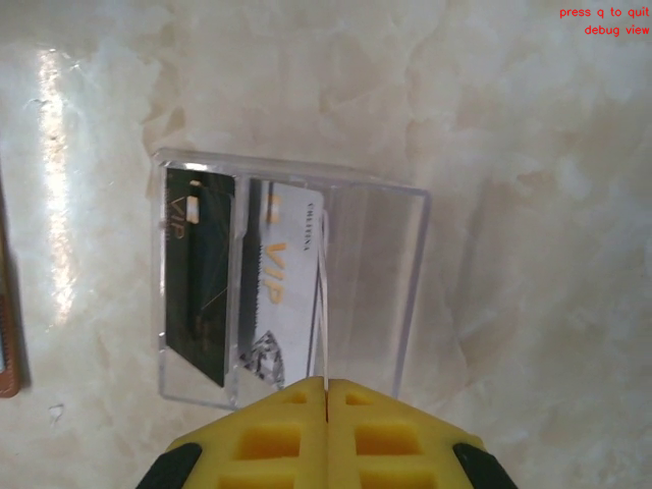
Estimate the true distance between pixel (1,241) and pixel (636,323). Just about 0.348 m.
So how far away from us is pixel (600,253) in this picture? The depth is 0.220 m.
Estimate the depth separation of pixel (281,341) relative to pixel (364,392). Depth difference is 0.087 m.
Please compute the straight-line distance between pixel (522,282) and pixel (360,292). I'd say 0.091 m.
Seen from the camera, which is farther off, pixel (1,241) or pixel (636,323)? I'd go with pixel (636,323).
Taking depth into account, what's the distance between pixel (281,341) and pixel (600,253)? Around 0.182 m, point to point.
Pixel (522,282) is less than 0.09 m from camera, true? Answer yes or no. no
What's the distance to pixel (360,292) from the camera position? Pixel (360,292) sits about 0.216 m away.
